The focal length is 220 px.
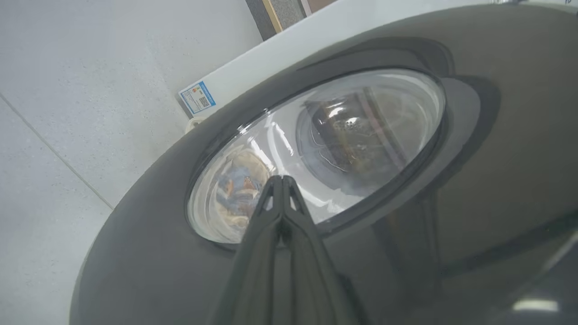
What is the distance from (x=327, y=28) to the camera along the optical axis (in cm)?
39.4

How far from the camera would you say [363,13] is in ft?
1.160
